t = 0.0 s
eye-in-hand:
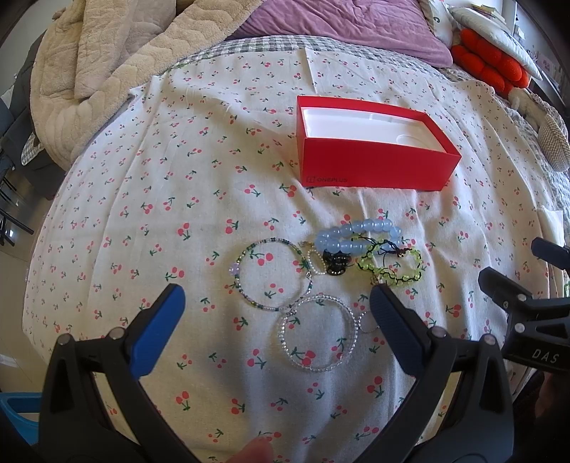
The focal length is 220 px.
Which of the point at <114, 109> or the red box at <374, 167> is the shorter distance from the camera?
The red box at <374, 167>
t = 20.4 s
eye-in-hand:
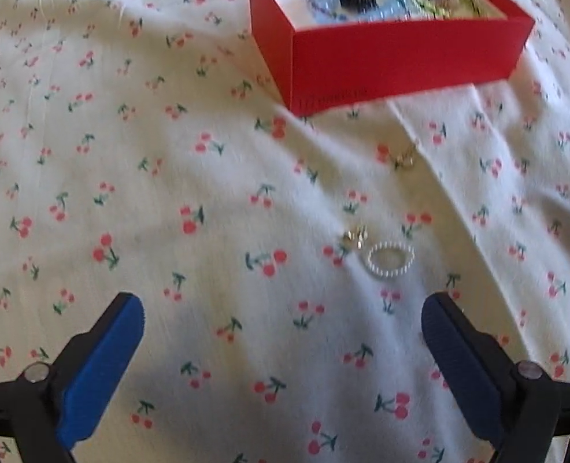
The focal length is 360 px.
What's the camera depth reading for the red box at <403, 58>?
0.171 m
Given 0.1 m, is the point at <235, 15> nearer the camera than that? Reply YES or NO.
NO
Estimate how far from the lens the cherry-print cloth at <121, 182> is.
0.171 m
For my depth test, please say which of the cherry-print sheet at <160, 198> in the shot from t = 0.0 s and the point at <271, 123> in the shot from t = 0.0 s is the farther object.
The point at <271, 123> in the shot from t = 0.0 s
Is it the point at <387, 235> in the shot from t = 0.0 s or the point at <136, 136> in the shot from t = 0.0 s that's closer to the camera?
The point at <387, 235> in the shot from t = 0.0 s
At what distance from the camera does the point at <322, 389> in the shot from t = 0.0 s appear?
0.125 m
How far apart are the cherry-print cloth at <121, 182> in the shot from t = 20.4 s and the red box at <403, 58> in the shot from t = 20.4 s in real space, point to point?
0.166 m
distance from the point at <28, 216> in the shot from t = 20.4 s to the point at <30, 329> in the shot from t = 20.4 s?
0.065 m
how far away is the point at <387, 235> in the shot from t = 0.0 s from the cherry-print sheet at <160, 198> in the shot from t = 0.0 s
0.236 m
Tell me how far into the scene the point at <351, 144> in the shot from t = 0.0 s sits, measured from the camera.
0.171 m
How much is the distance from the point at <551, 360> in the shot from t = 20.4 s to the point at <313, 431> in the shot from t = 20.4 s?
0.126 m
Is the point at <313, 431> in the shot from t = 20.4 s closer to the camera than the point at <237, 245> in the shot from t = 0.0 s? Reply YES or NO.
YES
